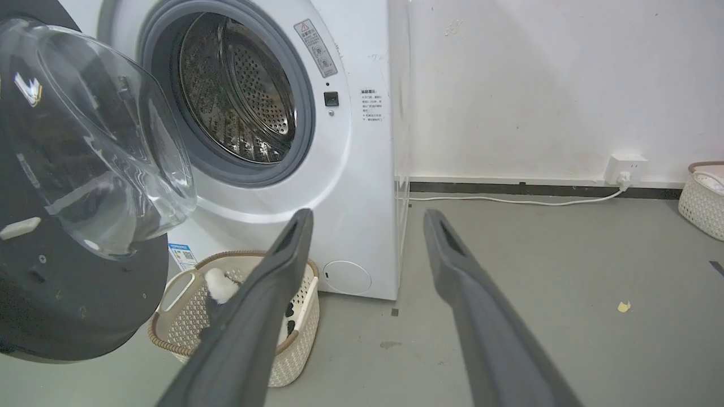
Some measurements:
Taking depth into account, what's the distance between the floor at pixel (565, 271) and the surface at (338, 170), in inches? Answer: 25.4 inches
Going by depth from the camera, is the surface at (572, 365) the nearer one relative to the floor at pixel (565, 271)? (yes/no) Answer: Yes
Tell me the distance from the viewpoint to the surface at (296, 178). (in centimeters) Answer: 53.3 centimeters
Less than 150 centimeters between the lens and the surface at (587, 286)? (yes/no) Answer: Yes
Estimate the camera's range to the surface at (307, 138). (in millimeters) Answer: 481 millimeters
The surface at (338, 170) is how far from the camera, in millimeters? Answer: 496 millimeters
